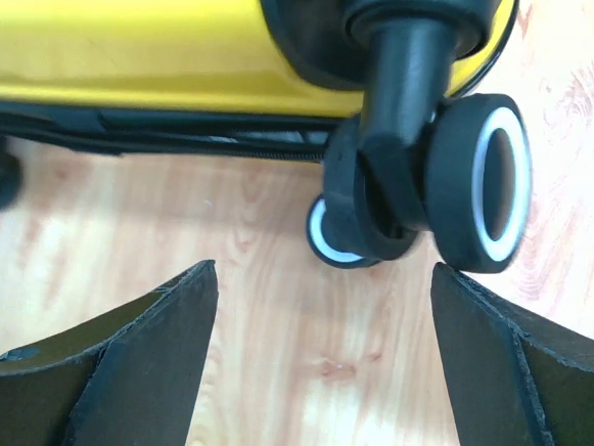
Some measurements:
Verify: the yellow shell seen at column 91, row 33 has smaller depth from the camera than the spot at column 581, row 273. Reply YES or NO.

YES.

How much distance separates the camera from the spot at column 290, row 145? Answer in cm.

21.3 cm.

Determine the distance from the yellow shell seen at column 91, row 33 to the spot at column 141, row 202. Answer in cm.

21.7 cm.

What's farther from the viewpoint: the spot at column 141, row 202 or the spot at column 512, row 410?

The spot at column 141, row 202.

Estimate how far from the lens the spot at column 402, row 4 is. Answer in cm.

12.4 cm.

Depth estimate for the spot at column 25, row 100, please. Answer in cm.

23.9 cm.

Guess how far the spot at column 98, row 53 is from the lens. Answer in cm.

17.8 cm.

